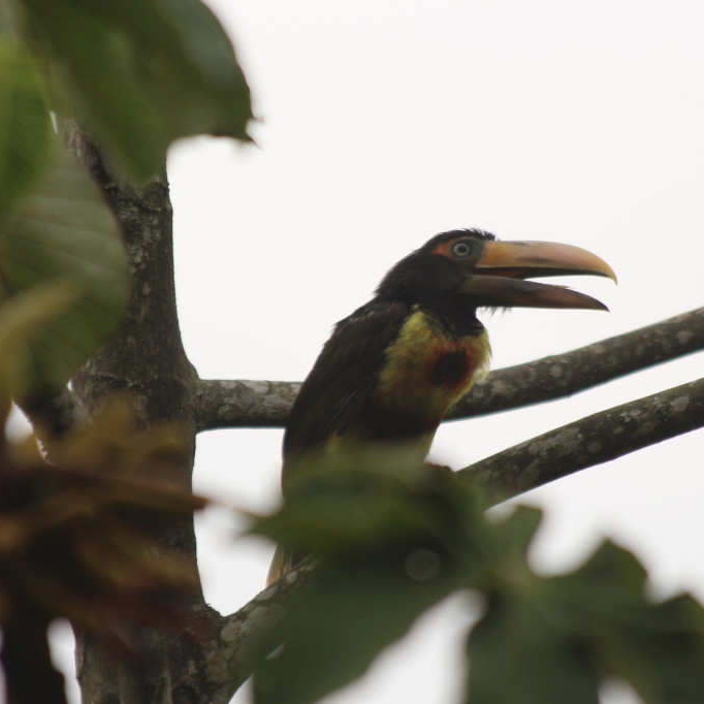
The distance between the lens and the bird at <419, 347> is 133.9 centimeters.
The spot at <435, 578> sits 60.1 centimeters from the camera.
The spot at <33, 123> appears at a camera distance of 60.3 centimeters.
